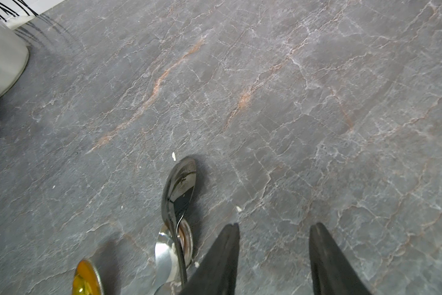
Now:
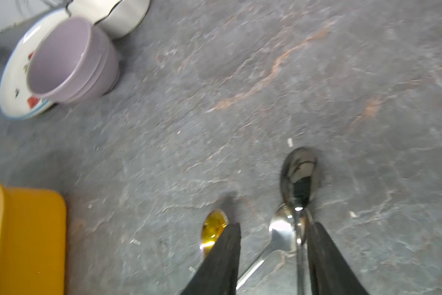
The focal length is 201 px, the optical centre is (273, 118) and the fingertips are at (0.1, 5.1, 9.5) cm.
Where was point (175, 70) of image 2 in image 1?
[52, 120]
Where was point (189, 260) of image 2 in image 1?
out of view
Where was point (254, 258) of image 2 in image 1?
out of view
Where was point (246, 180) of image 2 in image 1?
[130, 213]
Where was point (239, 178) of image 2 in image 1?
[121, 215]
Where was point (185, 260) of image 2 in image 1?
out of view
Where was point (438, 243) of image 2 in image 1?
[316, 206]
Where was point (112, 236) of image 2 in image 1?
out of view
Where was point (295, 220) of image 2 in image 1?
[174, 238]
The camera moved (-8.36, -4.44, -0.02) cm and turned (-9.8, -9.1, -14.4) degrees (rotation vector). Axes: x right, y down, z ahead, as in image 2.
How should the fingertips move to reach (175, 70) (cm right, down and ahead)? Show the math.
Same point in image 1: (52, 120)
Lens distortion: small
Corrected for the turn = (52, 120) rotated by (9.8, 9.1, 14.4) degrees = (116, 42)
Disparity in x = 116 - 175 = -59 px
Pixels from centre = 116 - 273 = -157 px
Depth = (focal length * move right - pixels from centre * move ahead) / disparity = (201 * (-8.36) - (-157) * (-0.02)) / (-59) = (-1680.36 - 3.14) / (-59) = -1683.5 / (-59) = 28.5 cm
Right of the camera ~ -13.9 cm
Down from the camera ~ -6.4 cm
From the fingertips = (right, down, depth) - fingertips = (-13.9, -6.4, 28.5) - (0.1, 5.1, 9.5) = (-14.0, -11.5, 19.0) cm
Would closing now pinch that exact spot? no
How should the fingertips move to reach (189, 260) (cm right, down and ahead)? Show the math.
Same point in image 1: out of view, so can't triangulate
Estimated depth ~ 20.5 cm
Right of the camera ~ -8.5 cm
Down from the camera ~ 13.5 cm
From the fingertips = (right, down, depth) - fingertips = (-8.5, 13.5, 20.5) - (0.1, 5.1, 9.5) = (-8.6, 8.4, 11.0) cm
Would closing now pinch that exact spot? no
